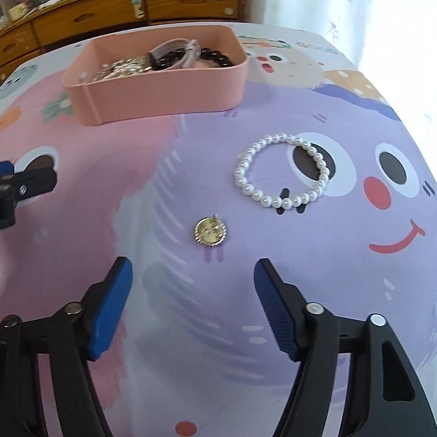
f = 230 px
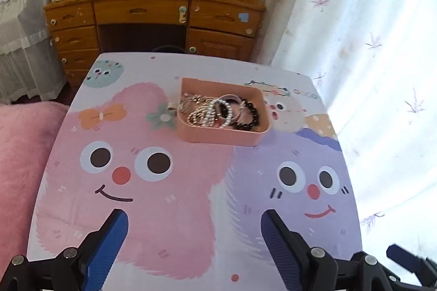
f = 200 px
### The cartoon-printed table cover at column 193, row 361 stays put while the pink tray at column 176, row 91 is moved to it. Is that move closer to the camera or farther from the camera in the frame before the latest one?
Closer.

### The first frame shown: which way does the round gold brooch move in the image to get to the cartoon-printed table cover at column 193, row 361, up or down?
Down.

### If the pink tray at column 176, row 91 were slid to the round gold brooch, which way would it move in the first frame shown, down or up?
Down.

